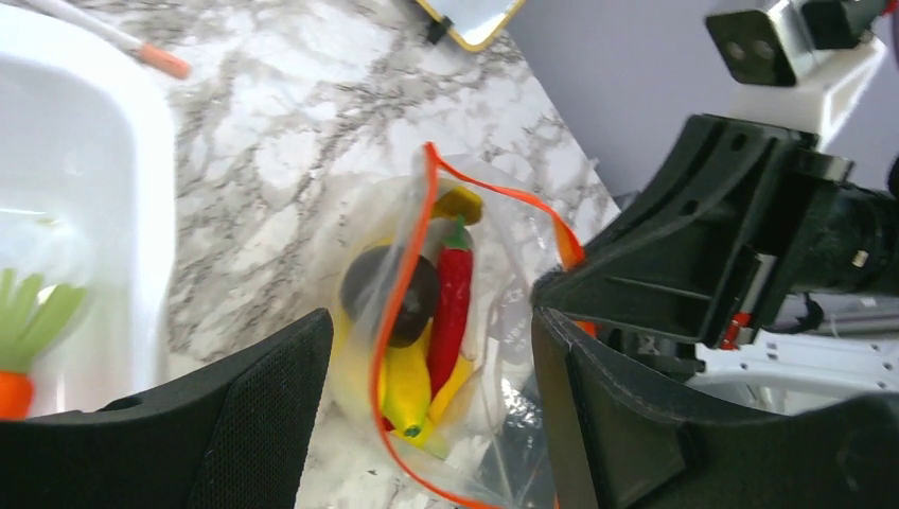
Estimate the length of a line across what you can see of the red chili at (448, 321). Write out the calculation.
Physical size ≈ 12.0 cm
Edge pixels: (442, 386), (460, 216)
Size in pixels = √((460 - 442)² + (386 - 216)²) = 171 px
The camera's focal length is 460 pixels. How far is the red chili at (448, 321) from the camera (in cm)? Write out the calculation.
Depth = focal length × physical size / size in pixels = 460 × 12.0 / 171 = 32.3 cm
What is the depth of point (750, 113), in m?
0.219
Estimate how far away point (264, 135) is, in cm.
37.8
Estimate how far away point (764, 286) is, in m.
0.200
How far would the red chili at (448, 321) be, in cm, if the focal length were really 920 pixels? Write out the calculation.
Depth = focal length × physical size / size in pixels = 920 × 12.0 / 171 = 64.6 cm
